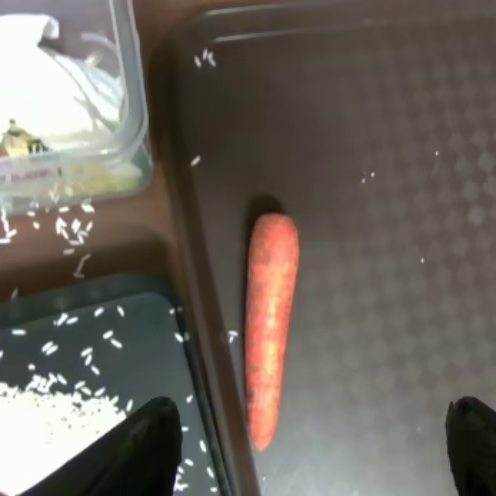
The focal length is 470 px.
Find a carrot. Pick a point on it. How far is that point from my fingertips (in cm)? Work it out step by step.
Where the fingertips would meet: pixel (312, 422), depth ≈ 9.5 cm
Carrot: pixel (273, 242), depth ≈ 26.1 cm
Ahead = object depth - fingertip depth = 26.1 - 9.5 = 16.6 cm
Right of the fingertips ≈ -2.3 cm
Down from the fingertips ≈ -4.2 cm
Straight-line distance = √(ahead² + right² + down²) = √(16.6² + (-2.3)² + (-4.2)²) = 17.3 cm
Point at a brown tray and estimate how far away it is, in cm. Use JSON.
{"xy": [359, 122], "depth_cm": 30.9}
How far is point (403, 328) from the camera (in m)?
0.30
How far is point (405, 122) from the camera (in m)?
0.31
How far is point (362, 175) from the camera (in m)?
0.30
